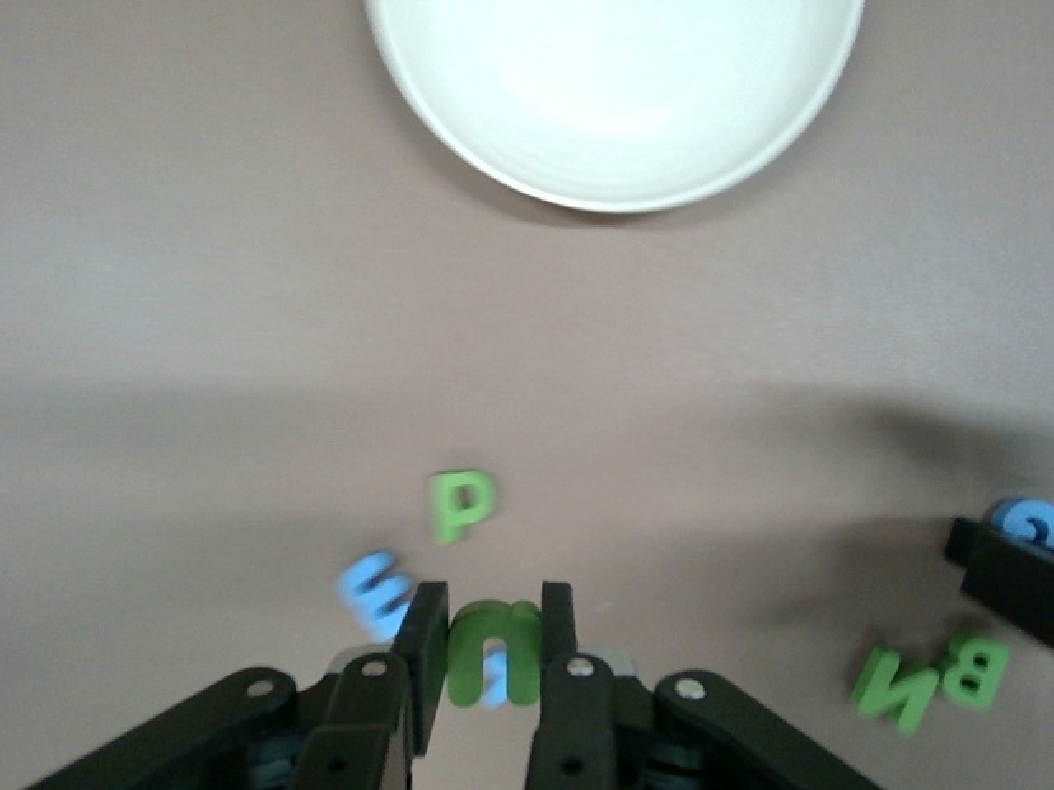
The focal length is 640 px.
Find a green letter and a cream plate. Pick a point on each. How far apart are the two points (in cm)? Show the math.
Green letter: pixel (880, 692), depth ~ 28.6 cm
Cream plate: pixel (598, 106), depth ~ 27.2 cm
Gap across the image ~ 28.9 cm
Depth gap = 28.6 - 27.2 = 1.4 cm
Straight-line distance = sqrt(gap across the image**2 + depth gap**2) = sqrt(28.9**2 + 1.4**2) = 28.9 cm
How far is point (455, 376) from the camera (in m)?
0.29
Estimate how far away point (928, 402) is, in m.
0.29
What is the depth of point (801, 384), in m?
0.29
